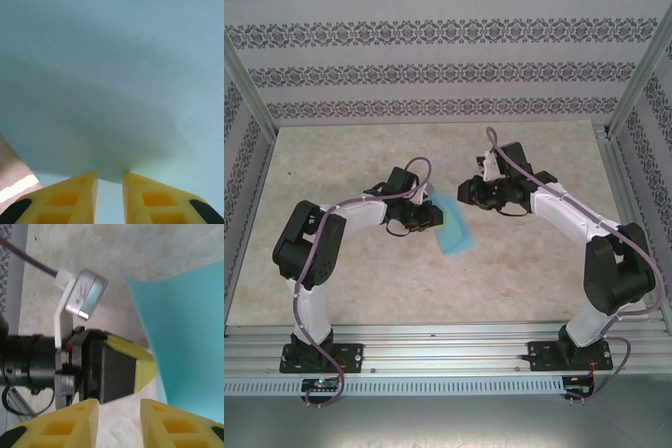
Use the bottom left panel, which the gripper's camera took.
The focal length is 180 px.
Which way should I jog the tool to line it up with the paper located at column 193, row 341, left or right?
Right
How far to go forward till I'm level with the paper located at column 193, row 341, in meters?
Roughly 0.126 meters
